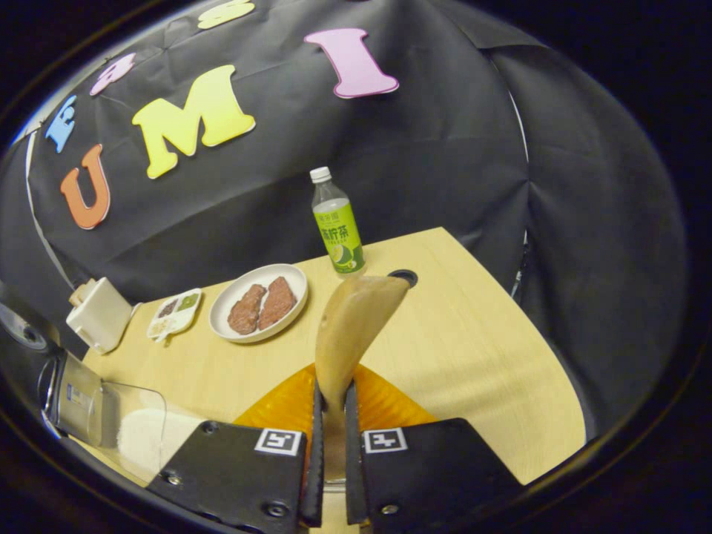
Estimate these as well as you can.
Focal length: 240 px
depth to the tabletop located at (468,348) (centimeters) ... 24.6
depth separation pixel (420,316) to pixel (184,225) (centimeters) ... 23.0
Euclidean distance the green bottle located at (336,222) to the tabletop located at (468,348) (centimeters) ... 27.2
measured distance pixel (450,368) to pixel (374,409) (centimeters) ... 18.1
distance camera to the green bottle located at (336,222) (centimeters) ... 35.5
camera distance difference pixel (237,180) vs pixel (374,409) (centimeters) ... 42.9
